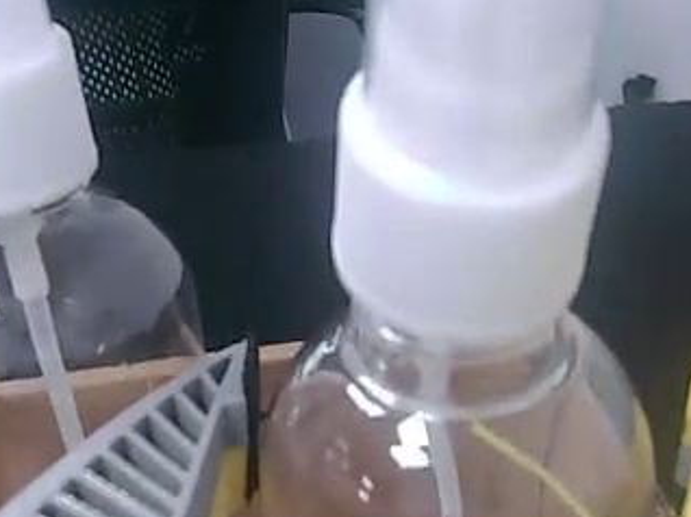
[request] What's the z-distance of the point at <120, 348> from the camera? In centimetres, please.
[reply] That's 12.3 cm.
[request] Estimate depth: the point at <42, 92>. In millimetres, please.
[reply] 109 mm or so.
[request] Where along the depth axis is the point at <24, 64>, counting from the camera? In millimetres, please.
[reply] Approximately 107 mm.
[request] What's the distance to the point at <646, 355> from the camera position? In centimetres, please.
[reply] Looks like 28.6 cm.
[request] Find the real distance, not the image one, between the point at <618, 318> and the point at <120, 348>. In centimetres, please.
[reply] About 21.0 cm apart.
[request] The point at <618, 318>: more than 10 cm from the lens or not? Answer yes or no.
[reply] Yes.
